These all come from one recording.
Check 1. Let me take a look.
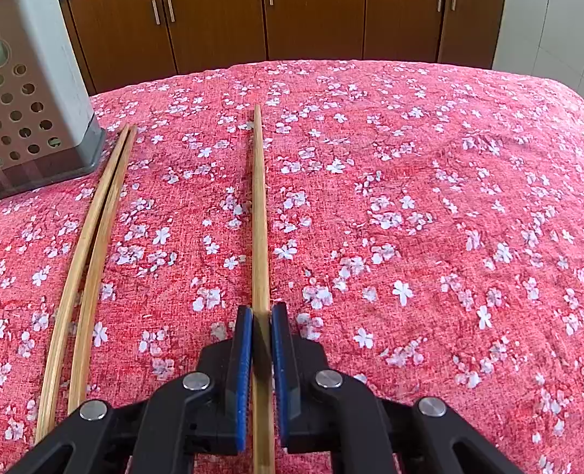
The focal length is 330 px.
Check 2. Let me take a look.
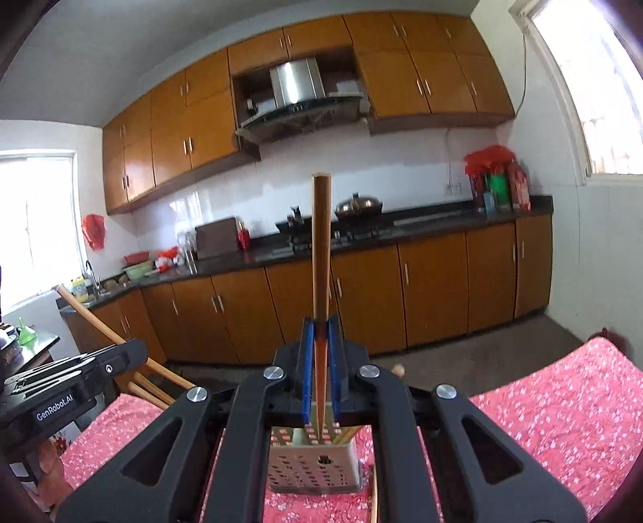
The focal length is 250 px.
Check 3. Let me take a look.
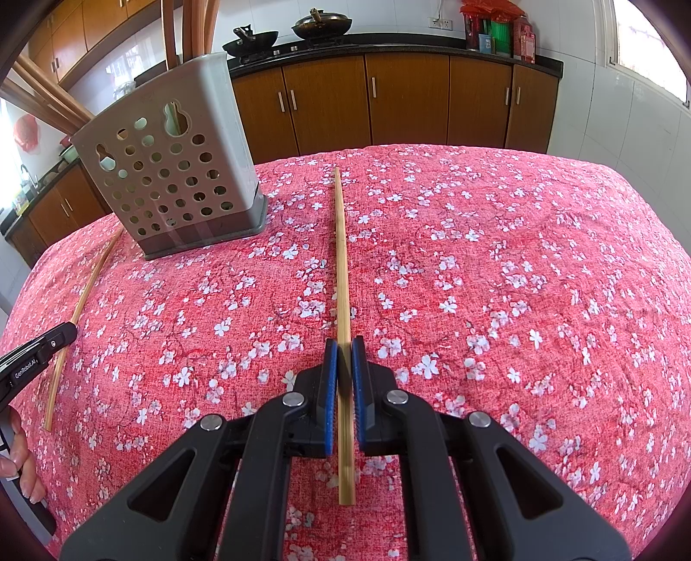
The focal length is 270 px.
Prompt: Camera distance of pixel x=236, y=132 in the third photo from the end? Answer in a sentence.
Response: I'd estimate 22.0 cm.

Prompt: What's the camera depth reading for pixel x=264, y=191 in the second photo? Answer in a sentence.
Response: Its depth is about 190.9 cm.

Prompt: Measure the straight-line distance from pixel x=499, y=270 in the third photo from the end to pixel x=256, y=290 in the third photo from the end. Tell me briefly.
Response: Looks like 11.9 cm.

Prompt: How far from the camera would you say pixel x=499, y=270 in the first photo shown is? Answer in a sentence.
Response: Its depth is about 14.4 cm.

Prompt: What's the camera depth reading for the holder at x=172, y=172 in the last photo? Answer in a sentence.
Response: The holder at x=172, y=172 in the last photo sits about 14.9 cm away.

